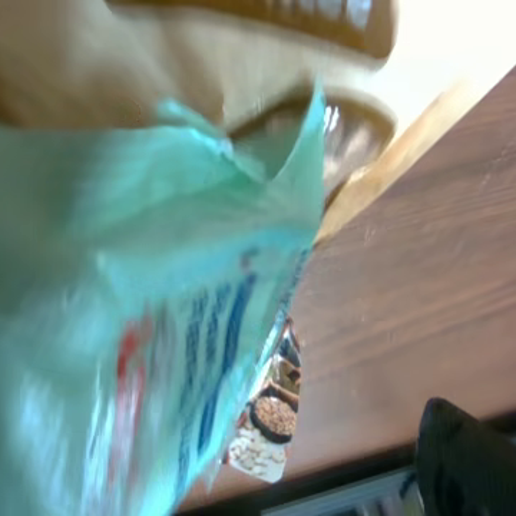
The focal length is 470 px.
Question: right of the claw: the tan bag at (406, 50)?
Answer: yep

Question: To point directly at the tan bag, which way does the arm need to shift in the wrist camera view, upward or downward?
Answer: up

Question: The tan bag — how far ahead of the fingertips along the approach axis? In millimetres, please.
Answer: ~78 millimeters

